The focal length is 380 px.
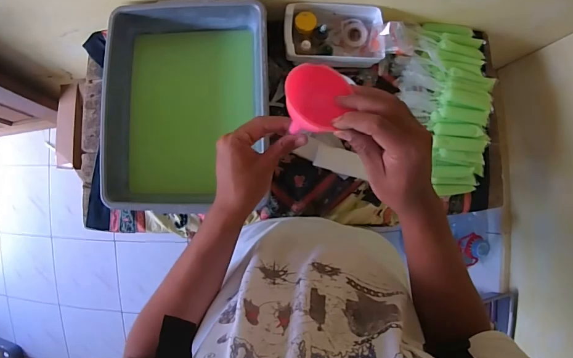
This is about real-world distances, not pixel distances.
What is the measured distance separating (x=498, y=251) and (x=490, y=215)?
146 mm

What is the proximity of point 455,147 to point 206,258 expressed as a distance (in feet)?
1.875

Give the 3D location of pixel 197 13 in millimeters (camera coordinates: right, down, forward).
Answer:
(-174, -321, 677)

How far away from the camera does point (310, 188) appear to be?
79.2 cm

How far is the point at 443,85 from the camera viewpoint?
0.734 meters

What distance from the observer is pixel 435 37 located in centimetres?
78.6

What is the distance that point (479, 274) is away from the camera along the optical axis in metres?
1.300

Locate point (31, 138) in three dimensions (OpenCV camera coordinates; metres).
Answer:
(-1.129, -0.147, 1.396)

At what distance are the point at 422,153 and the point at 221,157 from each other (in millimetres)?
224

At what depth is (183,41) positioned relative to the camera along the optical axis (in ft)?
2.615

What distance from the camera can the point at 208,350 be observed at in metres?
0.327

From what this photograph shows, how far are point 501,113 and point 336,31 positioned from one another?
0.885 m

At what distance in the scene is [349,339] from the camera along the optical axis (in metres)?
0.336

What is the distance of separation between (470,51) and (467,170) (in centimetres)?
28.2

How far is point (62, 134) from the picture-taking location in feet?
3.621

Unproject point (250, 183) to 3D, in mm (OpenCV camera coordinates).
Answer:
(-42, 5, 435)

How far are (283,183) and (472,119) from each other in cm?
42.7

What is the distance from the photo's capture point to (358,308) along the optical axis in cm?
39.4
